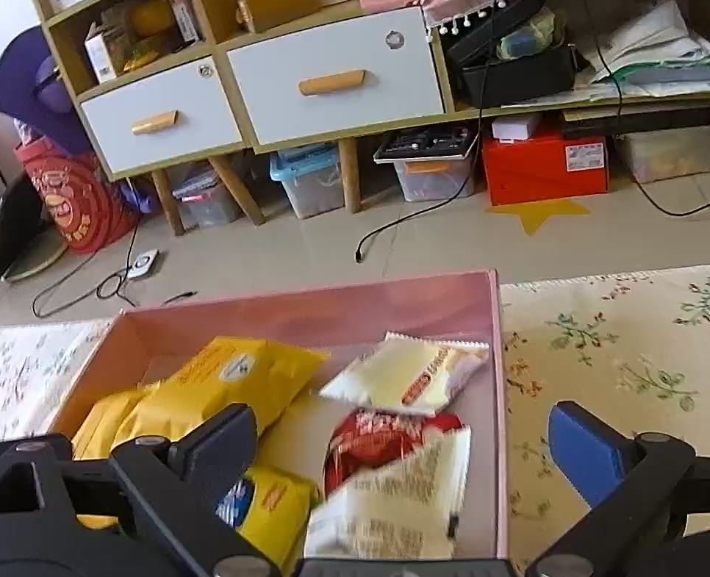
The point at (x=165, y=110) lies at roughly 101 cm from the camera.
The point at (x=396, y=145) has a depth from the camera of 99 cm.
Along the camera's viewing axis, the point at (x=397, y=233) is 101 cm out.
In camera coordinates, the point at (x=198, y=92) has a depth of 97 cm.
